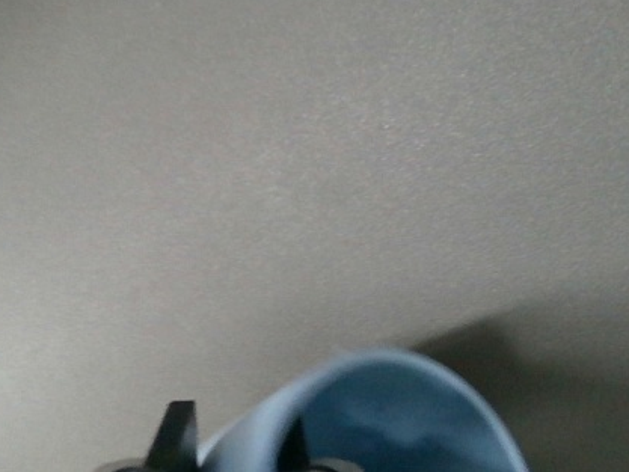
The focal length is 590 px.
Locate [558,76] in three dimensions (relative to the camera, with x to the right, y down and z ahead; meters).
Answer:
(0.060, -0.039, 0.148)

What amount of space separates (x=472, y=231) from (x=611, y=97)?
0.047m

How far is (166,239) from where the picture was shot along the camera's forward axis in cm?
23.2

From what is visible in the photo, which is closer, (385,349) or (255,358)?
(385,349)

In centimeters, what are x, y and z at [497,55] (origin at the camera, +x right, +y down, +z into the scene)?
(4.7, -4.7, 15.4)

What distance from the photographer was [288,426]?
13.9 centimetres

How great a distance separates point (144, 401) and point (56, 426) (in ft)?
0.267

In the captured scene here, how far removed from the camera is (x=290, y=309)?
0.676 feet

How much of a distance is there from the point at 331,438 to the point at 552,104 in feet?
0.383

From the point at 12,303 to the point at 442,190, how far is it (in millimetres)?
246

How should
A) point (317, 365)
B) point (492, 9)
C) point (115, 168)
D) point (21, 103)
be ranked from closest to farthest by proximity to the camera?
point (492, 9)
point (317, 365)
point (115, 168)
point (21, 103)

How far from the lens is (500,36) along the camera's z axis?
0.153 m

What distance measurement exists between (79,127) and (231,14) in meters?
0.094

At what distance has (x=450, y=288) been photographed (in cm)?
17.3

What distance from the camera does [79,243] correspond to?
0.262 meters

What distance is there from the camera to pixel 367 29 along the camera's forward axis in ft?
0.561

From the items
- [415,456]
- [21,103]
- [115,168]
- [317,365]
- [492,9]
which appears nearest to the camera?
[492,9]

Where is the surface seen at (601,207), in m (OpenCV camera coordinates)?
(0.070, -0.007, 0.149)

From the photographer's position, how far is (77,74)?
0.240 meters

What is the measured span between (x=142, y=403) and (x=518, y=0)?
8.57 inches

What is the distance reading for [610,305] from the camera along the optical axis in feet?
0.499

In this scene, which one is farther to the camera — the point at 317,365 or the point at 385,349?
the point at 317,365

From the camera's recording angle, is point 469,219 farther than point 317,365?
No
